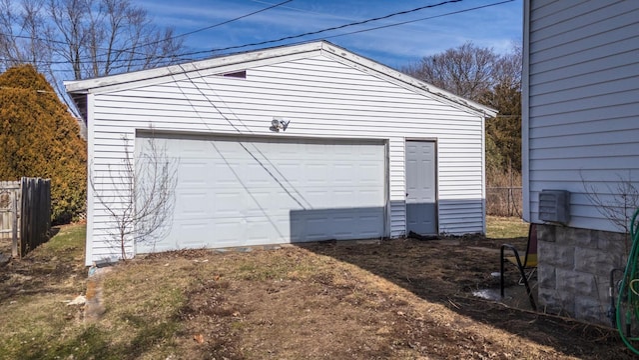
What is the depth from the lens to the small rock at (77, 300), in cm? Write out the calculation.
Opposite edges: (66, 304), (86, 300)
True size across the view ≈ 23.3 cm
Apparent size = √((86 - 66)² + (304 - 300)²) = 20 px
Focal length ≈ 420 px
Depth = focal length · true size / apparent size = 420 · 23.3 / 20 = 489.3 cm
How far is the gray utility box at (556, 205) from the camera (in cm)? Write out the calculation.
Opposite edges: (554, 189), (554, 223)
True size across the view ≈ 31.7 cm
Apparent size = 223 - 189 = 34 px
Depth = focal length · true size / apparent size = 420 · 31.7 / 34 = 391.6 cm
